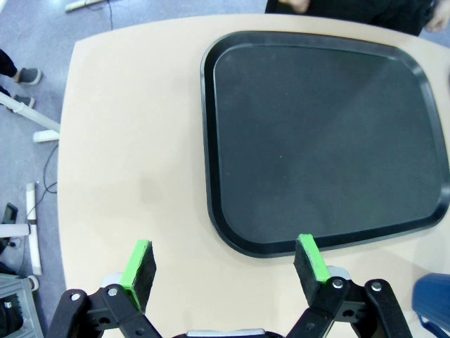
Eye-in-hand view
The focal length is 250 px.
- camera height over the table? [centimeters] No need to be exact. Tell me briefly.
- The camera is 27 cm above the table.
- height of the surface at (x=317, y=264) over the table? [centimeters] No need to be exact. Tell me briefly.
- The surface at (x=317, y=264) is 16 cm above the table.
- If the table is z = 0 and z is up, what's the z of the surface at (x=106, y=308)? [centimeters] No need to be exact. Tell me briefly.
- Relative to the table, the height of the surface at (x=106, y=308) is 18 cm.
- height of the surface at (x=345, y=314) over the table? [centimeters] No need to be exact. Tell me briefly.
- The surface at (x=345, y=314) is 18 cm above the table.
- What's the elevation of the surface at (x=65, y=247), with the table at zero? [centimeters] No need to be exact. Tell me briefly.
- Measured up from the table, the surface at (x=65, y=247) is at 0 cm.
